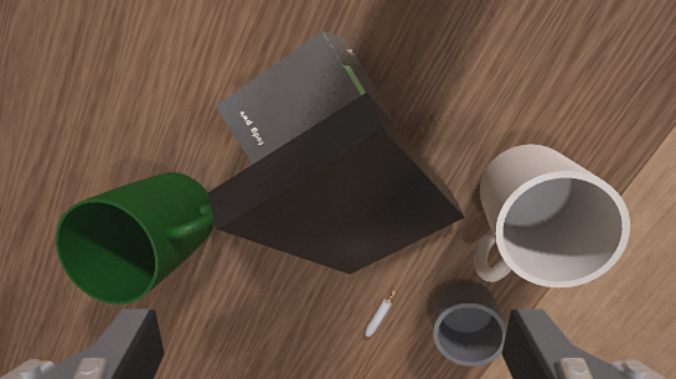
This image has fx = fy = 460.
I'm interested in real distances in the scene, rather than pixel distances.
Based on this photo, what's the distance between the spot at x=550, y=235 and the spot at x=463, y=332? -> ~126 millimeters
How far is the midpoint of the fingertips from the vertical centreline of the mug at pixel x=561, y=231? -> ~116 millimeters
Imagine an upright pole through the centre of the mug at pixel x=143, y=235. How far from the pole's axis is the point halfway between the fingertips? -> ~220 millimeters
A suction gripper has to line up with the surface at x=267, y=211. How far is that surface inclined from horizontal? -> ~53 degrees
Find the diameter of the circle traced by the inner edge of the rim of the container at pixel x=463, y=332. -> ~52 millimeters
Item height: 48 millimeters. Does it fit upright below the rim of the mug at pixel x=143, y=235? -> Yes
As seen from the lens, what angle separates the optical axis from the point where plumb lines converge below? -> ~18 degrees
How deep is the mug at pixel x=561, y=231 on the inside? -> ~96 millimeters
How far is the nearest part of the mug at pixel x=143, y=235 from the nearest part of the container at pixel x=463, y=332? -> ~201 millimeters
